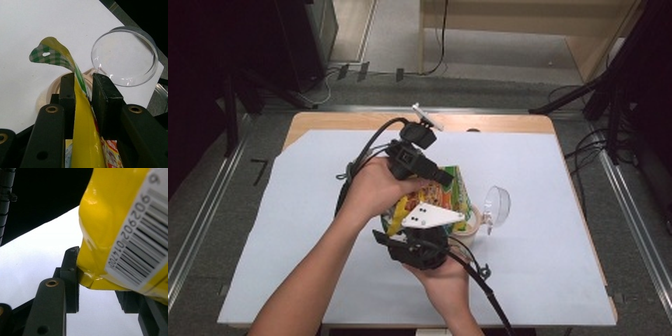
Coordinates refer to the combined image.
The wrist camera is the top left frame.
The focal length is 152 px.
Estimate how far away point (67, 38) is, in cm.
33.7
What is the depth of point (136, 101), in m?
0.367
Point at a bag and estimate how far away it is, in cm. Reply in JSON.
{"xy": [85, 133], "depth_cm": 8.0}
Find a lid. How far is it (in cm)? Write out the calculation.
Position in the image: (123, 55)
Endpoints: (100, 36), (154, 75)
Size in the image = sqrt((154 - 100)^2 + (75 - 36)^2) = 67 px
True size: about 7.7 cm
Depth = focal length * true size / size in the image = 152 * 7.7 / 67 = 17.5 cm
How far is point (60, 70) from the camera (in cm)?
31.1
